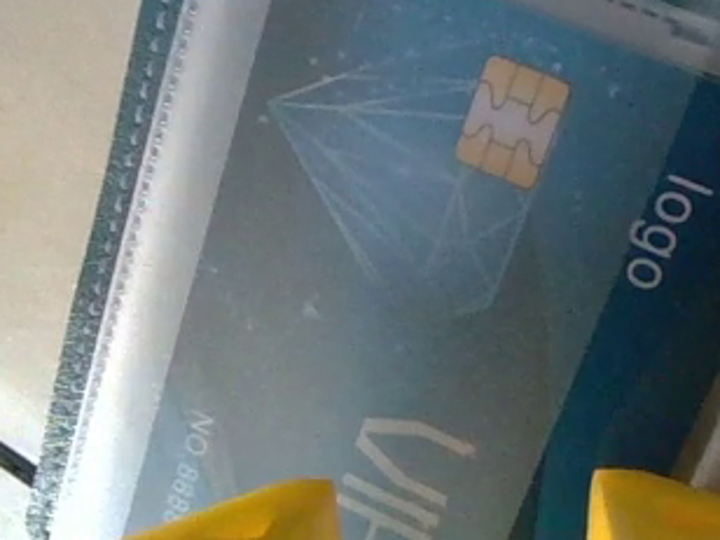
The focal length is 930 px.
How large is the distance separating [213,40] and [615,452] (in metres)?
0.062

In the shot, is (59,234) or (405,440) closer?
(405,440)

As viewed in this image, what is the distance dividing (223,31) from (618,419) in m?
0.059

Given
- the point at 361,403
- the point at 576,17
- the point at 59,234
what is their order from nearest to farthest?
the point at 576,17
the point at 361,403
the point at 59,234

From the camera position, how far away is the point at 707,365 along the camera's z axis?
8.3 cm

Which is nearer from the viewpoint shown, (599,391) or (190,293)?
(599,391)

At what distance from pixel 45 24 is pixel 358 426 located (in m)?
0.070

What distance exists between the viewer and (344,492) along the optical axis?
0.347 feet

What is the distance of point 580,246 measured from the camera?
0.086 metres

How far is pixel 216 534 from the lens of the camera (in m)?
0.081

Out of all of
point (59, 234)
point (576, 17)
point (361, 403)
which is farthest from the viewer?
point (59, 234)

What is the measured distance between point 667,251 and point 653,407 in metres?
0.015

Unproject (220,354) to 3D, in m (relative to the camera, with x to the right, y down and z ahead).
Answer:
(-0.016, 0.010, 0.111)

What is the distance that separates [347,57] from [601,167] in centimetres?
2.9

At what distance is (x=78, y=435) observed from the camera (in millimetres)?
130

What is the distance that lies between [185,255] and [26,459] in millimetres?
52

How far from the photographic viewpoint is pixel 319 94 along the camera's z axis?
0.097 metres

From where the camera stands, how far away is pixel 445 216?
0.092 metres

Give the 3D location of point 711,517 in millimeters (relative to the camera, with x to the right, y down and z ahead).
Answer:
(30, 21, 78)

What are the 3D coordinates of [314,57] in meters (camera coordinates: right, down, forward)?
(-0.005, -0.022, 0.097)

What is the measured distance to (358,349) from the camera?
10.1 centimetres

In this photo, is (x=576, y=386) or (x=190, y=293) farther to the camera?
(x=190, y=293)

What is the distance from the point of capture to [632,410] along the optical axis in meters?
0.087
